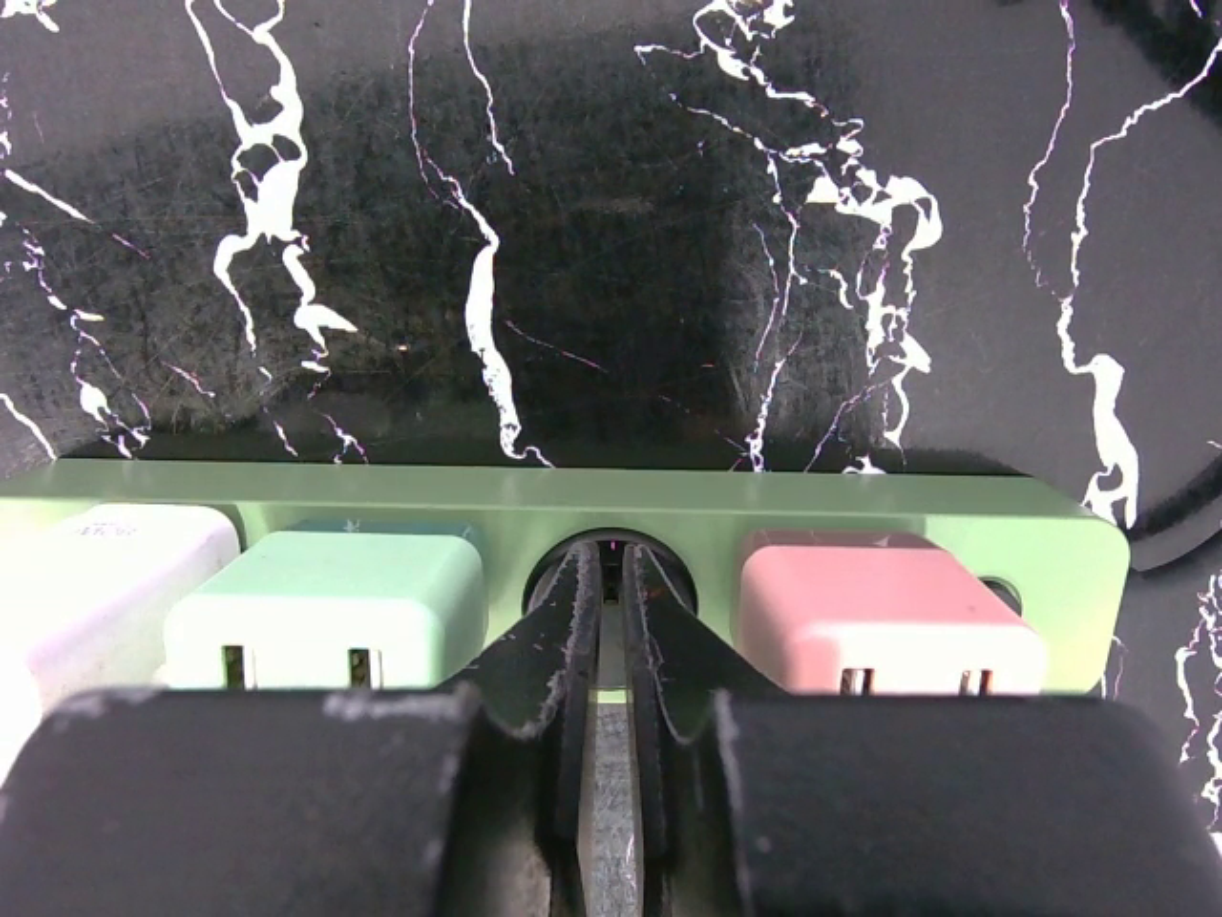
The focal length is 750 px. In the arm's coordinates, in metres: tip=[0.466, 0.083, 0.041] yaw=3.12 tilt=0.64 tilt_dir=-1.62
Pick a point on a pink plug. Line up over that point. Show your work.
Pink plug: pixel (846, 612)
Where the gripper would land: (609, 559)
Error right in the image ≈ 0.037 m
Error up in the image ≈ 0.004 m
Image right, in the arm's axes = (cos(yaw), sin(yaw)) = (cos(3.12), sin(3.12)) = (-1.000, 0.022)
Image up, in the arm's axes = (-sin(yaw), cos(yaw)) = (-0.022, -1.000)
Move = error right × image right + error up × image up = 0.037 × (-1.000, 0.022) + 0.004 × (-0.022, -1.000) = (-0.037, -0.003) m
New position = tip + move = (0.466, 0.083) + (-0.037, -0.003) = (0.429, 0.080) m
Length of the move = √((-0.037)² + (-0.003)²) = 0.037 m
Already lined up (within 0.02 m)? 0.037 ≥ 0.02, so no
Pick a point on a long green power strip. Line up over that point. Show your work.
Long green power strip: pixel (1012, 530)
Where the gripper would land: (609, 559)
Error right in the image ≈ 0.083 m
Error up in the image ≈ 0.004 m
Image right, in the arm's axes = (cos(yaw), sin(yaw)) = (cos(3.12), sin(3.12)) = (-1.000, 0.022)
Image up, in the arm's axes = (-sin(yaw), cos(yaw)) = (-0.022, -1.000)
Move = error right × image right + error up × image up = 0.083 × (-1.000, 0.022) + 0.004 × (-0.022, -1.000) = (-0.083, -0.002) m
New position = tip + move = (0.466, 0.083) + (-0.083, -0.002) = (0.383, 0.081) m
Length of the move = √((-0.083)² + (-0.002)²) = 0.083 m
Already lined up (within 0.02 m)? 0.083 ≥ 0.02, so no
